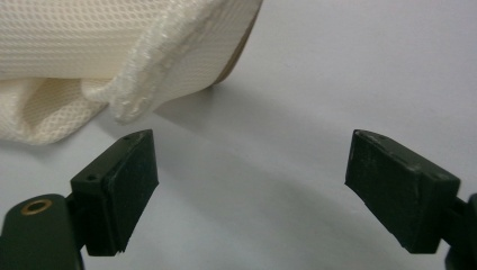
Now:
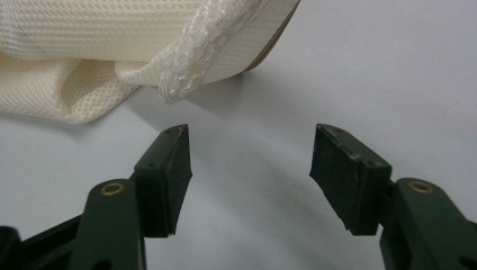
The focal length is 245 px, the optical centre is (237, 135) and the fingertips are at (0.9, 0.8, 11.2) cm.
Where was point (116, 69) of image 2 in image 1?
[83, 86]
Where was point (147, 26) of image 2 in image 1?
[111, 43]
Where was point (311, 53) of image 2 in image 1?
[278, 65]
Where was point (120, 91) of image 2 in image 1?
[89, 109]
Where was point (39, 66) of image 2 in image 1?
out of view
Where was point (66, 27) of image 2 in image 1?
[25, 46]
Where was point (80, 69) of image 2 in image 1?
[45, 87]
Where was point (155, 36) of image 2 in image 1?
[120, 53]
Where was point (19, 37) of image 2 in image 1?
out of view
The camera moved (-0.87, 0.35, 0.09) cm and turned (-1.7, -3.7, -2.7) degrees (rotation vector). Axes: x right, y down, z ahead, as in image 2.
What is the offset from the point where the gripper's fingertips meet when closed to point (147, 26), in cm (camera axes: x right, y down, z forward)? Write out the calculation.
In image 1: (111, 43)
Lens distortion: small, but the point shifts too little to triangulate reliably
Estimated depth ≈ 13.8 cm
Right of the camera = (x - centre x) * depth / focal length = (147 - 237) * 13.8 / 245 = -5.1 cm
Down from the camera = (y - centre y) * depth / focal length = (26 - 135) * 13.8 / 245 = -6.1 cm
From the fingertips = (right, down, depth) - fingertips = (-5.1, -6.1, 13.8) - (0.9, 0.8, 11.2) = (-6.0, -6.9, 2.6) cm
If I closed now, would that point be between the fingertips? no
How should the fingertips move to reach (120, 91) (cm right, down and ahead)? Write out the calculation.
In image 1: (89, 109)
Lens distortion: small
Without the rotation = (89, 109) rotated by (1.7, 3.7, 2.7) degrees = (111, 96)
Shift in x = 111 - 120 = -9 px, too small to triangulate
Estimated depth ≈ 19.1 cm
Right of the camera = (x - centre x) * depth / focal length = (120 - 237) * 19.1 / 245 = -9.1 cm
Down from the camera = (y - centre y) * depth / focal length = (91 - 135) * 19.1 / 245 = -3.4 cm
From the fingertips = (right, down, depth) - fingertips = (-9.1, -3.4, 19.1) - (0.9, 0.8, 11.2) = (-10.0, -4.2, 7.9) cm
If I closed now, would that point be between the fingertips? no
